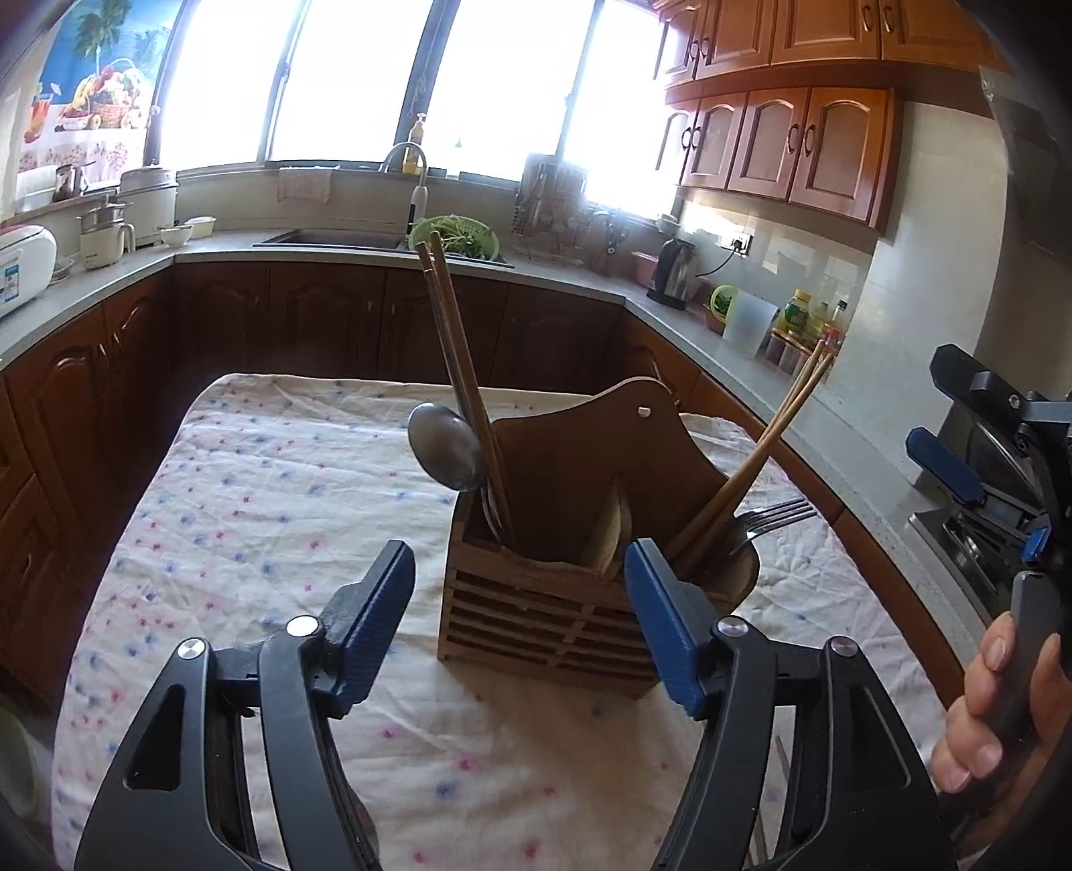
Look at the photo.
To guard the green colander against a sideways collision with the kettle, on which side of the green colander should a bumper go, right or left? Answer: Right
If a sheet were pulled sideways across the picture so it covered the kettle before the green colander, which side would it come from, left or right? Answer: Right
